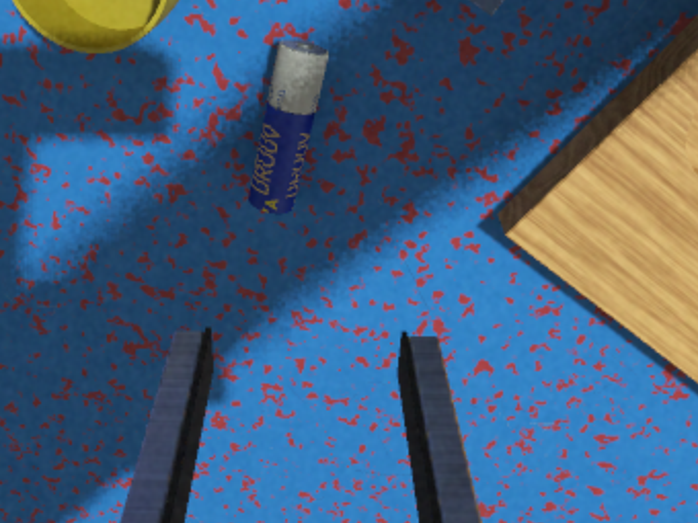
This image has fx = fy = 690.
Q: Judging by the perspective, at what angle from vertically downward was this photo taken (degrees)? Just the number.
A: 29
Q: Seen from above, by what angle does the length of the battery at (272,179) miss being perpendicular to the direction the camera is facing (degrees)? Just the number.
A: 76
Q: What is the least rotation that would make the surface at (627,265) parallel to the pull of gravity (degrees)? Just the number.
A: 90
